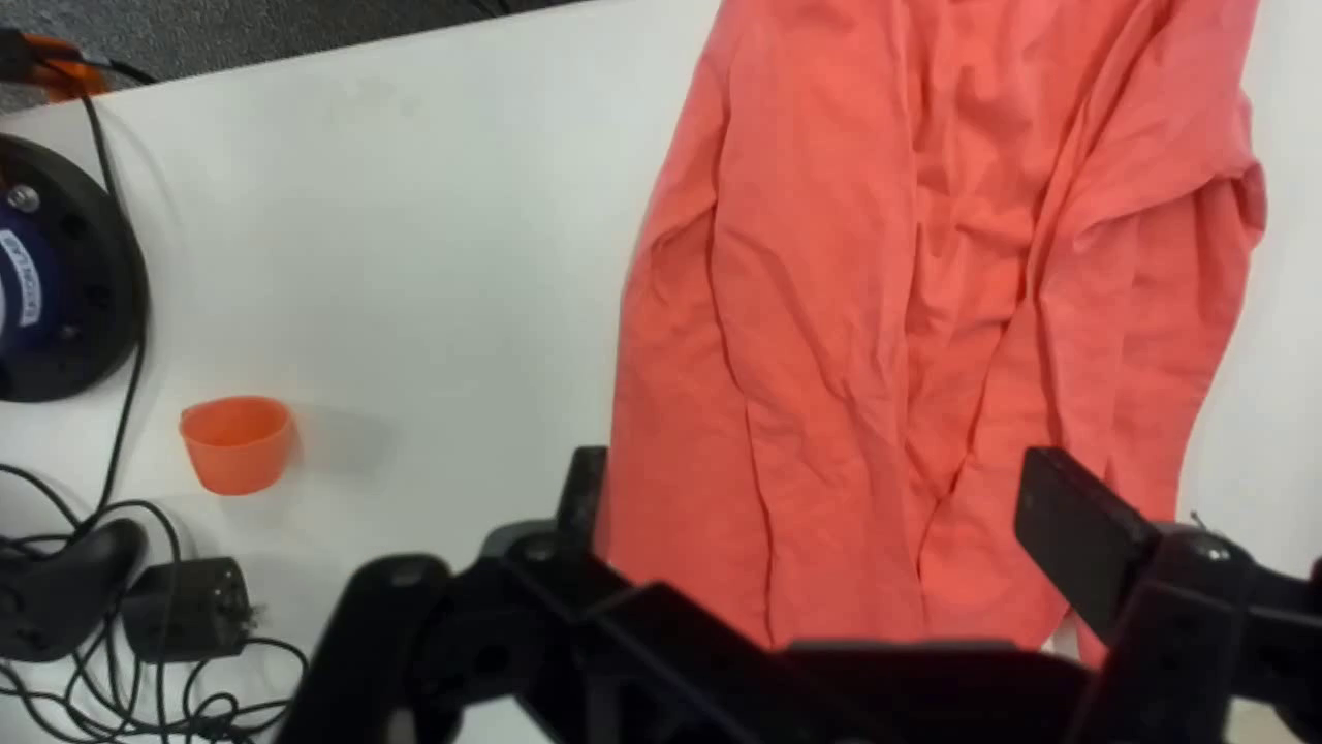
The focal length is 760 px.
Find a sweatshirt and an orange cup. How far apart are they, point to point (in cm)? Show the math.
Sweatshirt: pixel (816, 259), depth ~ 43.4 cm
Orange cup: pixel (238, 445), depth ~ 45.5 cm
Gap in the image plane ~ 36.0 cm
Depth gap = 45.5 - 43.4 = 2.1 cm
Straight-line distance = sqrt(gap in the image plane**2 + depth gap**2) = sqrt(36.0**2 + 2.1**2) = 36.1 cm
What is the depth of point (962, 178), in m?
0.432
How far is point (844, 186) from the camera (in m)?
0.425
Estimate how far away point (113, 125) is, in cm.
43.0
